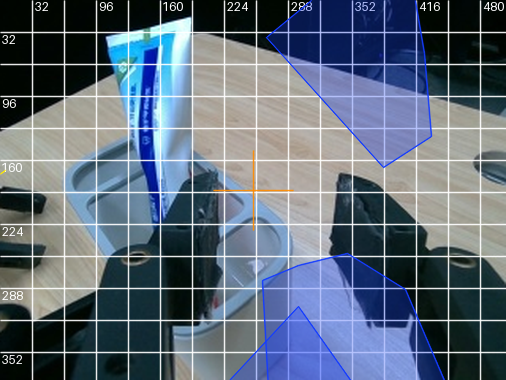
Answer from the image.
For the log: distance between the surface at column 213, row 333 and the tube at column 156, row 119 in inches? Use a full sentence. The distance of the surface at column 213, row 333 from the tube at column 156, row 119 is about 4.2 in.
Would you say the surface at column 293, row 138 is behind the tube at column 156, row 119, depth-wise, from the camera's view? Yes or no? yes
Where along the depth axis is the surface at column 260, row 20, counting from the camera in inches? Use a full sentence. The surface at column 260, row 20 appears at a camera distance of 54.1 in.
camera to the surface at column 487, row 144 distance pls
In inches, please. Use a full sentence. The surface at column 487, row 144 lies at roughly 14.1 in from the camera.
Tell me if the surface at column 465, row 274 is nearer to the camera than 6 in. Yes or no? yes
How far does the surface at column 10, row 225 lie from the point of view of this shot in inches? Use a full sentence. The range from the camera to the surface at column 10, row 225 is 13.7 in.
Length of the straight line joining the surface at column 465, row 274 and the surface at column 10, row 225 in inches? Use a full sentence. Taking depth into account, the surface at column 465, row 274 and the surface at column 10, row 225 are 16.0 in apart.
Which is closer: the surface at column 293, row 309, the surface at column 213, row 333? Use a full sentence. Comparing the surface at column 293, row 309 and the surface at column 213, row 333, the smaller distance from the camera belongs to the surface at column 213, row 333.
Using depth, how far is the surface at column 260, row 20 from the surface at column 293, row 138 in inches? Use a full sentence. The real-world distance between the surface at column 260, row 20 and the surface at column 293, row 138 is approximately 45.6 in.
